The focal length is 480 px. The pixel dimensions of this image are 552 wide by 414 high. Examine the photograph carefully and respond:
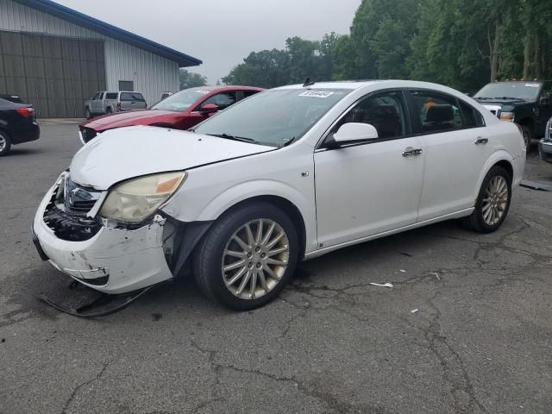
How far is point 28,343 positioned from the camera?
2914 mm

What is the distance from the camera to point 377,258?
4.45 m

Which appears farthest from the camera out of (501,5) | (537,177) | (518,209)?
(501,5)

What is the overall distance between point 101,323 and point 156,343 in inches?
18.8

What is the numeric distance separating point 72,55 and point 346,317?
30287mm

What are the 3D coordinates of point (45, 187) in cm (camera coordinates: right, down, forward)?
(-362, -30, 750)

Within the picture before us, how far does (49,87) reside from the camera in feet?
94.6

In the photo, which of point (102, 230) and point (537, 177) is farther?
point (537, 177)

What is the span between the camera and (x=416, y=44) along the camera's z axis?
154 feet

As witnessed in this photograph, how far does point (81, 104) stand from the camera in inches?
1176

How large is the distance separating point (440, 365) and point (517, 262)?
7.02 feet

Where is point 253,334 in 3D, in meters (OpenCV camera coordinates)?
(-0.15, 0.82, 3.07)

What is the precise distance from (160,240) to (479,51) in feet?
121

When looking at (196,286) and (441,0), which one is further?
(441,0)

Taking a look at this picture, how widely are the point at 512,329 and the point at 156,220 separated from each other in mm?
2430

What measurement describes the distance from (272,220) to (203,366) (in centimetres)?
110

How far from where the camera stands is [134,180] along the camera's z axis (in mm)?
2988

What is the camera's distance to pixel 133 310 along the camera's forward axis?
3.35 meters

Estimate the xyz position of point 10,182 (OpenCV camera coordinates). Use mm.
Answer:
(-4370, -405, 7875)

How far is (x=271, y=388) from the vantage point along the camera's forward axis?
8.29ft

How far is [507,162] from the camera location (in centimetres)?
518

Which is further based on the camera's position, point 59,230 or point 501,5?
point 501,5

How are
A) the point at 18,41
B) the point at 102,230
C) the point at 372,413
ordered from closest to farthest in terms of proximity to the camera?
the point at 372,413 → the point at 102,230 → the point at 18,41
